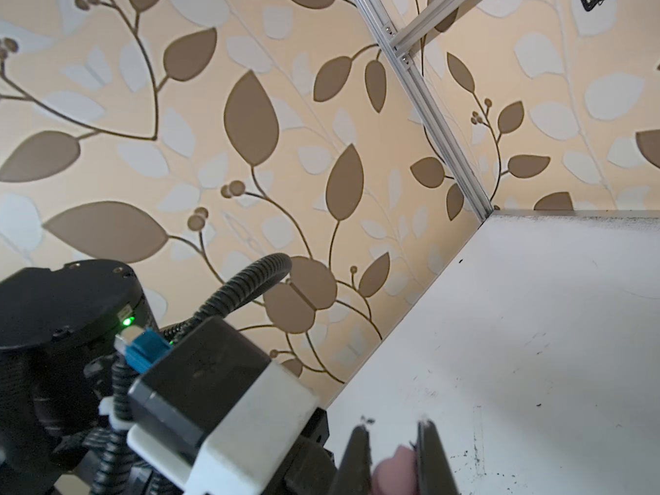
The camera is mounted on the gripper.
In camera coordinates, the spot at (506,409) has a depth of 15 inches.
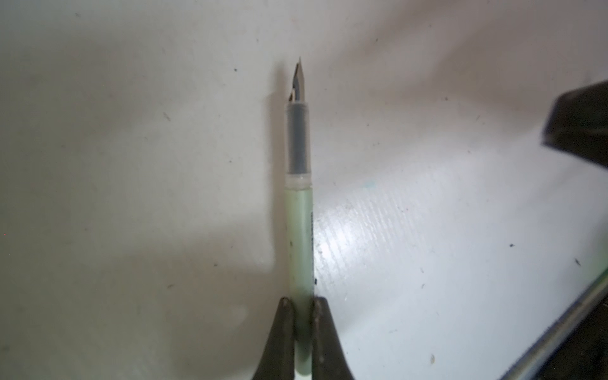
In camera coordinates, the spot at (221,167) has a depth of 3 inches.
